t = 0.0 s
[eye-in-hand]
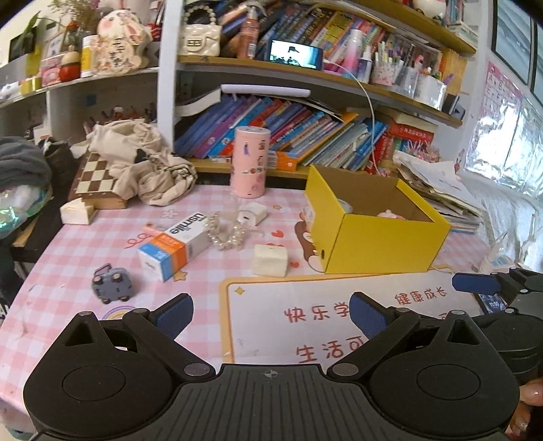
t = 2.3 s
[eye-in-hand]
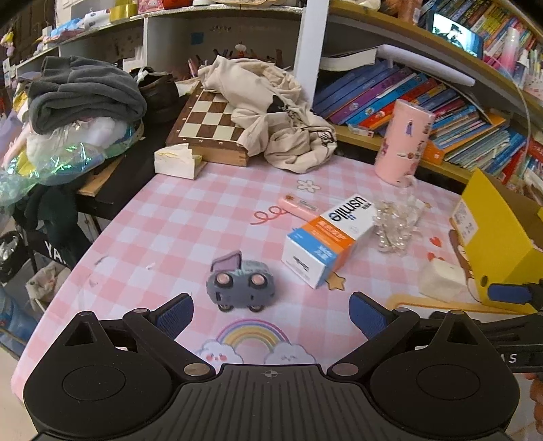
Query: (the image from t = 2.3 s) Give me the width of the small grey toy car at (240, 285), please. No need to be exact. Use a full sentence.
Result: The small grey toy car at (240, 285) is roughly 0.06 m across.
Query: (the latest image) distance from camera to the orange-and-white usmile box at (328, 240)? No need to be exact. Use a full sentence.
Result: The orange-and-white usmile box at (328, 240) sits 0.26 m from the camera.
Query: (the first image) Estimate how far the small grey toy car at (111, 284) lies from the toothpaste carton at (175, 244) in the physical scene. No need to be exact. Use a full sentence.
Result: The toothpaste carton at (175, 244) and the small grey toy car at (111, 284) are 0.12 m apart.
